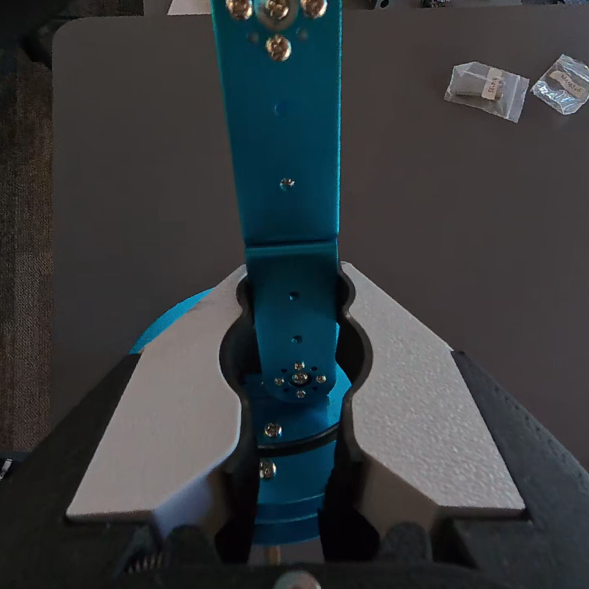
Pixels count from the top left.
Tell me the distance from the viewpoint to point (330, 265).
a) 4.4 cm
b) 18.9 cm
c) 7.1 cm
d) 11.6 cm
d
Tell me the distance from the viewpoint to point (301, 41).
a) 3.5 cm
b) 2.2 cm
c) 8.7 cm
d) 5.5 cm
c
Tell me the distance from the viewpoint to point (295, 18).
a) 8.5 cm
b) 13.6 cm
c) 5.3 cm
a
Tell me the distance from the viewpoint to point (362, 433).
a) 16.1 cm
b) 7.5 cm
b
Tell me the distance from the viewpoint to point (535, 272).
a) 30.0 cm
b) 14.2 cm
a
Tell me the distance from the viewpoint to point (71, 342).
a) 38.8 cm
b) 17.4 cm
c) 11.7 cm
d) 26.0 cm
d
